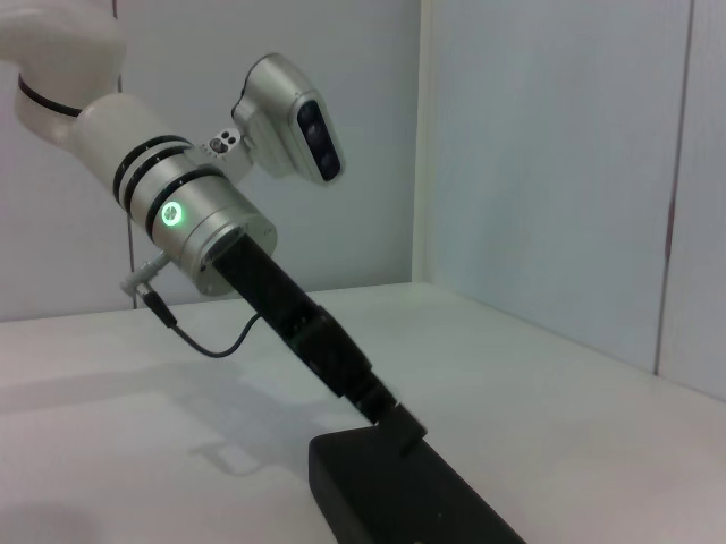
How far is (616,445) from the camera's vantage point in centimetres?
49.6

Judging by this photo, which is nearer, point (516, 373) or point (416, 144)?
point (516, 373)

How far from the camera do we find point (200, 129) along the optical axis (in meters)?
0.767

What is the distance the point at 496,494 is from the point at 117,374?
0.349m

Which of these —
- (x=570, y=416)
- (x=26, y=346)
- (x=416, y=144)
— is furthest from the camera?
(x=416, y=144)

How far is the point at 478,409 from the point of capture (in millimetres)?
550

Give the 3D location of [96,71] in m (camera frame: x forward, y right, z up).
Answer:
(0.382, -0.151, 0.111)

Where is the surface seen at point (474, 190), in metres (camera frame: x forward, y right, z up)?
(0.817, 0.124, 0.099)

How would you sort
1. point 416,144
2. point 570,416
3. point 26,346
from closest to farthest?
point 570,416
point 26,346
point 416,144

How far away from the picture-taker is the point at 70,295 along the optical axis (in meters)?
0.755

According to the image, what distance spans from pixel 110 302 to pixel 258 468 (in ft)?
1.320

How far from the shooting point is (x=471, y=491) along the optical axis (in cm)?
36.3

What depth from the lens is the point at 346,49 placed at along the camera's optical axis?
0.825m

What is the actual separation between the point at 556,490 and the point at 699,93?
329 millimetres

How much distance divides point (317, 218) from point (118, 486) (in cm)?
50.0

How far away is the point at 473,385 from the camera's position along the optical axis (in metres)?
0.597

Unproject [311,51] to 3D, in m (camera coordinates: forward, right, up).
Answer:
(0.804, -0.069, 0.260)

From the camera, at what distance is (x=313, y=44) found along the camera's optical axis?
0.803 metres

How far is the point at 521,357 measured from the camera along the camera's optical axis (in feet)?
2.184

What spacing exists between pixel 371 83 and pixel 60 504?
60.9 centimetres

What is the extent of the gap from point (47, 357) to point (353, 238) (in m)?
0.411

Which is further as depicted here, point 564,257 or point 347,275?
point 347,275

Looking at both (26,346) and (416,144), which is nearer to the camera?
(26,346)
